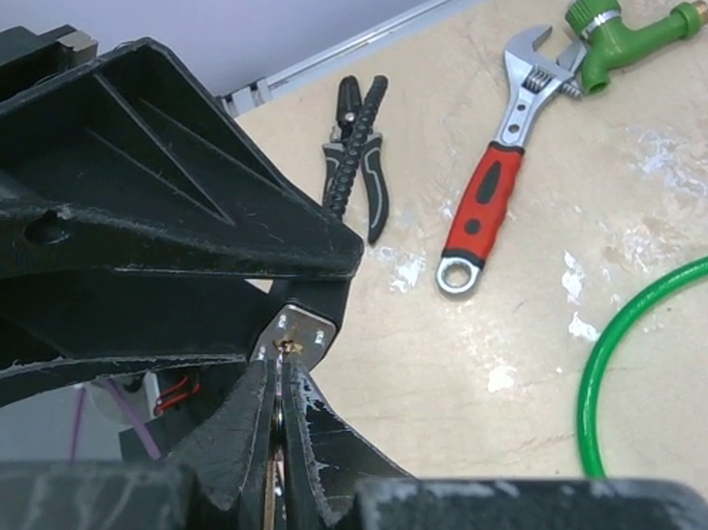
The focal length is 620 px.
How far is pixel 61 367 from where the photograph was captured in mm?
150

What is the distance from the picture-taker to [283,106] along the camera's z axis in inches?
23.98

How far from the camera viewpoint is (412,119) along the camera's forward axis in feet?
1.847

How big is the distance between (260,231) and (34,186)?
2.04 inches

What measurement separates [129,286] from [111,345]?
20mm

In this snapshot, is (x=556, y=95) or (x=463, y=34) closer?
(x=556, y=95)

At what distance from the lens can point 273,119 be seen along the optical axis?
0.605 meters

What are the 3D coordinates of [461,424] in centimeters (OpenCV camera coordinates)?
(7.7, 11.5, 45.4)

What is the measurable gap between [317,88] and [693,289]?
36.6 centimetres

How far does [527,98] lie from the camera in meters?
0.531

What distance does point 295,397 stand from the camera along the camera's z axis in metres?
0.112

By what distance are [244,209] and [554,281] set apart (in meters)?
0.372

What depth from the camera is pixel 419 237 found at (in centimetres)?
51.8

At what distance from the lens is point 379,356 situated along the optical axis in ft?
1.600

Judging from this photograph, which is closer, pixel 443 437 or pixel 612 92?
pixel 443 437

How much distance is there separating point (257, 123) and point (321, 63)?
10.1 centimetres

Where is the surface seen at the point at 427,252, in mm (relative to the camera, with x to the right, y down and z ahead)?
(58, -10, 511)

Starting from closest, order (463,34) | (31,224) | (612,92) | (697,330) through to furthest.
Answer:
1. (31,224)
2. (697,330)
3. (612,92)
4. (463,34)

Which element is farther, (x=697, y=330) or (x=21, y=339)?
(x=697, y=330)

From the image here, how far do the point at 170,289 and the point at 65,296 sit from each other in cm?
2.9

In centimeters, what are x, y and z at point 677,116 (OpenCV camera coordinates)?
(24.9, -11.5, 50.6)

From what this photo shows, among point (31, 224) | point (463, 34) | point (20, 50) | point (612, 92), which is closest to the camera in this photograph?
point (31, 224)

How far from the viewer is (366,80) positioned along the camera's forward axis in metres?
0.594
